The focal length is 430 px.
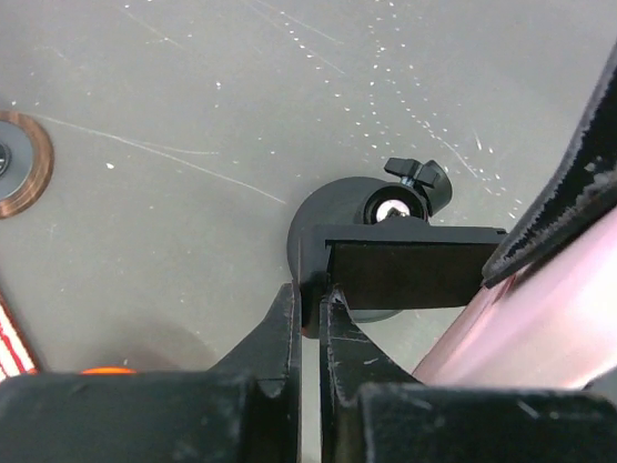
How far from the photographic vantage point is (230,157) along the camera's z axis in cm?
35.9

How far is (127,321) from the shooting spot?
336 millimetres

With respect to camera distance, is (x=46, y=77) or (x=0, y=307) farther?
(x=46, y=77)

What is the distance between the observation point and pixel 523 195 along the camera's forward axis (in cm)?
34.2

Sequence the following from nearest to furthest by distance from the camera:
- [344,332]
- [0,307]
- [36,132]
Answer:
[344,332] < [0,307] < [36,132]

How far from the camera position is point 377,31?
37.6cm

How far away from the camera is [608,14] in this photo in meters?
0.37

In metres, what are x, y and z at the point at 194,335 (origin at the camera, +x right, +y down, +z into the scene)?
(-0.088, 0.080, 0.332)

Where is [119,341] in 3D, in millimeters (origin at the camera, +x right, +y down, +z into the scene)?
(-147, 85, 333)

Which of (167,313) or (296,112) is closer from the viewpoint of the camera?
(167,313)

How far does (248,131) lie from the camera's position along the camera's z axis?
14.29 inches

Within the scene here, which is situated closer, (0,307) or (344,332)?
(344,332)

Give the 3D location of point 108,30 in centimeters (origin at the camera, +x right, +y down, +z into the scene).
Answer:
(-17.8, -17.8, 38.7)

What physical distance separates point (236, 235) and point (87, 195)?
0.428ft

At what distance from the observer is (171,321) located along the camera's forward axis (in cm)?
33.5

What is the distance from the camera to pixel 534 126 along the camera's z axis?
353mm

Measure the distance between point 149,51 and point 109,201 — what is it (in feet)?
0.45

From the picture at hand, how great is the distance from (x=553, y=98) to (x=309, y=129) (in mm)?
203

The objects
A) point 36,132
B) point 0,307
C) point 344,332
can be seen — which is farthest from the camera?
point 36,132

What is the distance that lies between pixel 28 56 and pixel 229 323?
0.30m

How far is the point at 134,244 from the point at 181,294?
0.186 feet

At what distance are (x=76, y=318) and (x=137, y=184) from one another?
116mm

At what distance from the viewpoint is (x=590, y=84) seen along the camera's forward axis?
0.36 meters
